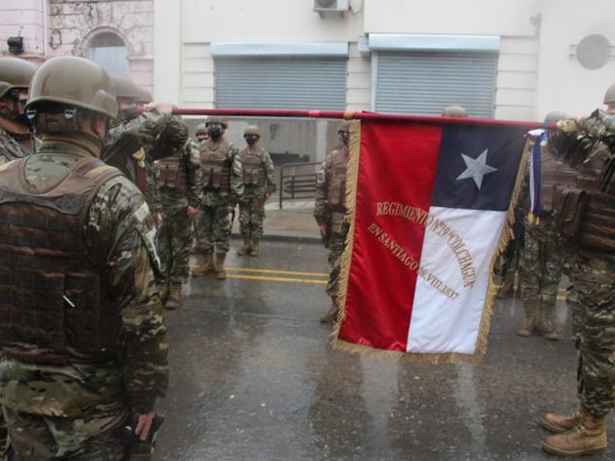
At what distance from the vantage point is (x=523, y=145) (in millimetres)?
3193

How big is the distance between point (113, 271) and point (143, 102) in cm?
405

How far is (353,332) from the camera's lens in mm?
3402

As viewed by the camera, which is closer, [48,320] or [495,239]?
[48,320]

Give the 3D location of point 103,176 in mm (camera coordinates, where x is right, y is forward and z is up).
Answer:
(-760, 2103, 202)

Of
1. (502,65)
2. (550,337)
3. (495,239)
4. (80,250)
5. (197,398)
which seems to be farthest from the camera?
(502,65)

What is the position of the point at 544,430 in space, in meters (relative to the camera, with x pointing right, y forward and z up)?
(1.59, 3.73, -1.35)

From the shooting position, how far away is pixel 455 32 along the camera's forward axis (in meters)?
12.9

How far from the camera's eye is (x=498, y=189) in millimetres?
3226

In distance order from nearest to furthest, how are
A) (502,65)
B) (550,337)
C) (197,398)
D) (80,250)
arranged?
(80,250) → (197,398) → (550,337) → (502,65)

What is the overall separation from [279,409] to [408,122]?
220cm

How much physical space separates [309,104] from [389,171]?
11686mm

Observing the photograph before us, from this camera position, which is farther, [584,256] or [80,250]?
[584,256]

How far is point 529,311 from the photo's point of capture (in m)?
5.58

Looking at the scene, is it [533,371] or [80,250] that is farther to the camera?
[533,371]

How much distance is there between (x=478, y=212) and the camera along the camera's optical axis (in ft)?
10.6

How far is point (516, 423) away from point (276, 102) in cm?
1214

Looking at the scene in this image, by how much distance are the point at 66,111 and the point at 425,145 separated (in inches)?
75.6

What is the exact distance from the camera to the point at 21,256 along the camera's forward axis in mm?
2095

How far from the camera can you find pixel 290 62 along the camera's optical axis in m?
14.4

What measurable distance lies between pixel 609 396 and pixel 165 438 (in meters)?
2.80

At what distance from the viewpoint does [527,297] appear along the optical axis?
18.3ft

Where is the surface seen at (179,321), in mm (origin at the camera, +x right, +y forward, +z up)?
(-1316, 5796, -940)
